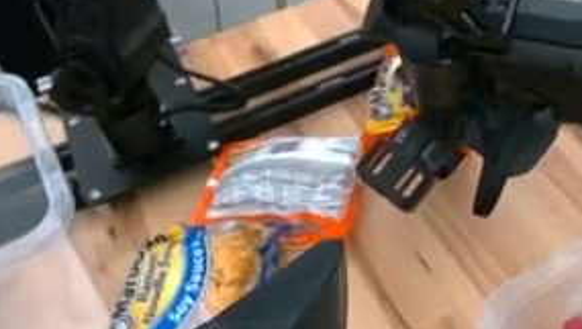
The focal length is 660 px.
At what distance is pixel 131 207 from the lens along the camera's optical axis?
2.033ft

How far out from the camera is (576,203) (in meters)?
0.524

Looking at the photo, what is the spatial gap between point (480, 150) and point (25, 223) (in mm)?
395

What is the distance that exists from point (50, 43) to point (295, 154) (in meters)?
0.528

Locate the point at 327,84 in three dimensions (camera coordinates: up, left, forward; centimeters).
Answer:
(7.9, -3.8, 66.1)

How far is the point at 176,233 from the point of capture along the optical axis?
52.7cm

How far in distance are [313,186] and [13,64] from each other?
57.4cm

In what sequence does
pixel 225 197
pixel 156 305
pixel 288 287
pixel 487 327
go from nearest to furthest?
pixel 288 287, pixel 487 327, pixel 156 305, pixel 225 197

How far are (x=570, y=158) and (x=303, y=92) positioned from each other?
265 millimetres

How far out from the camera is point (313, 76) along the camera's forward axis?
2.267 ft

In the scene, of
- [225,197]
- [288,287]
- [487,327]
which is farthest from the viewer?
[225,197]

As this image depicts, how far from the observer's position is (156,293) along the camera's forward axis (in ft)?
1.607

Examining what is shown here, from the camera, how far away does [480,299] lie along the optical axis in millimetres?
485

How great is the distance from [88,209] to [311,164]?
0.210 m

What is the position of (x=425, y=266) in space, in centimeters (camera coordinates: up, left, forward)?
(-8.0, -10.6, 51.4)

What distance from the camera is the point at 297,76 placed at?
691 mm

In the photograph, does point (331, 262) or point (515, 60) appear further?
point (515, 60)

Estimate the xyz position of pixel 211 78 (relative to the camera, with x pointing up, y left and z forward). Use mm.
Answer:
(87, 77, 693)

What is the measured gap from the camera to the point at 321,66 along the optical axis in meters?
0.693

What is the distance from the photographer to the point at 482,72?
1.321ft

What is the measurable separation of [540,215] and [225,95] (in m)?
0.328

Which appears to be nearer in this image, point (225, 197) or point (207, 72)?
point (225, 197)

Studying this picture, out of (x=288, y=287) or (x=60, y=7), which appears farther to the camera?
(x=60, y=7)
